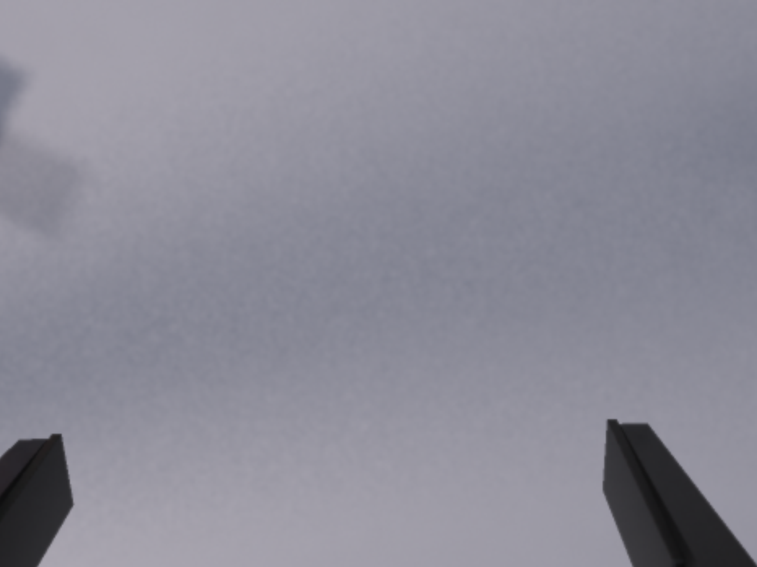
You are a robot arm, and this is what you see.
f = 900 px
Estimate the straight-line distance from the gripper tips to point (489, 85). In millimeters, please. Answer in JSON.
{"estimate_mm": 358}
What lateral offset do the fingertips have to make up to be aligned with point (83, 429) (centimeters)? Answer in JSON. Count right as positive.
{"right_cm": -14.7}
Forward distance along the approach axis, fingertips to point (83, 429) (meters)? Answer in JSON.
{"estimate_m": 0.282}
